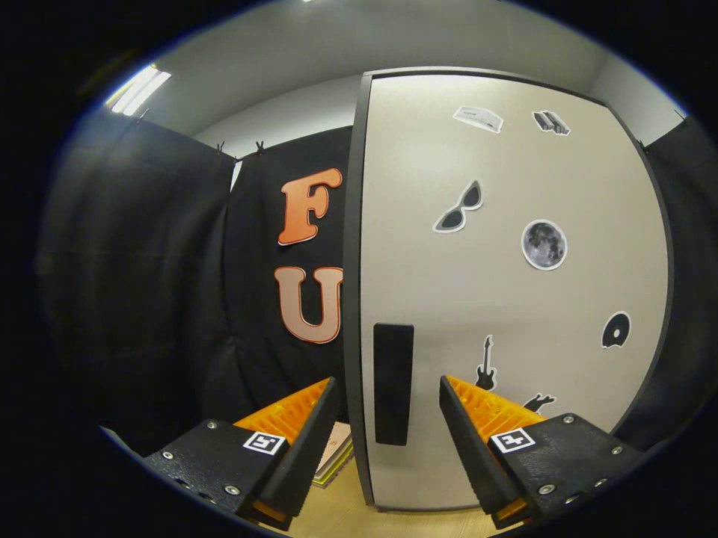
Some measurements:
| Distance (pixel (266, 141), pixel (240, 202)) (mm) | 447 |
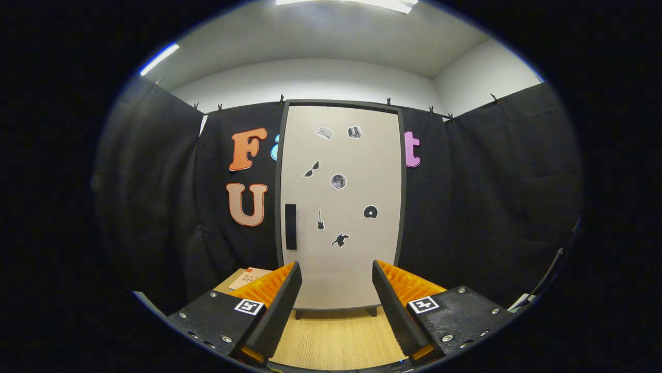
| Distance (pixel (415, 79), pixel (331, 96)) (mm) | 934 |
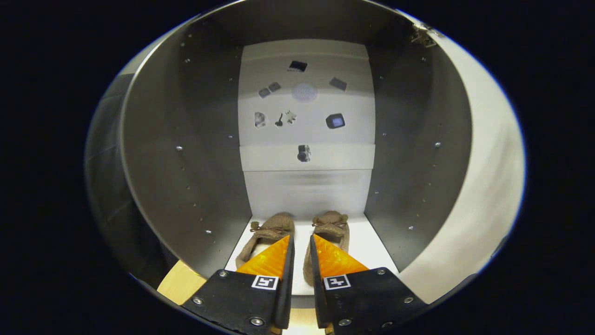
| Distance (pixel (354, 164), pixel (320, 192)) (mm) | 128 |
